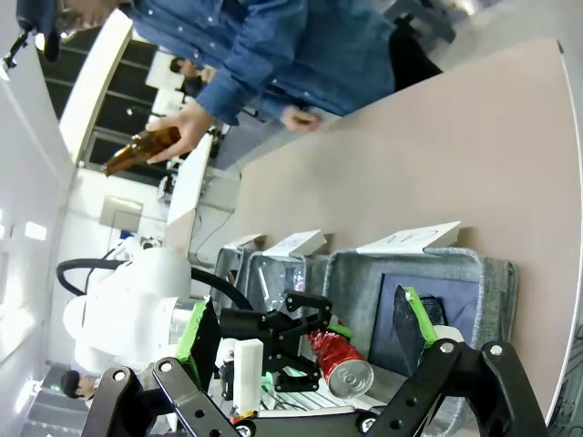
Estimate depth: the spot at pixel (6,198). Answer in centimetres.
The camera is 236.9 cm from the spot at pixel (6,198).

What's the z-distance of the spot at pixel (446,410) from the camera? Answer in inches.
It's 14.2 in away.

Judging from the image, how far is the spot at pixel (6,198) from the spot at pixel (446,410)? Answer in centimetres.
The distance is about 362.3 cm.

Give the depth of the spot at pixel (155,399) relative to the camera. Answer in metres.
It's about 0.093 m away.

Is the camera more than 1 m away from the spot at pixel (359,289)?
No

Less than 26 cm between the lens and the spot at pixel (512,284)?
No

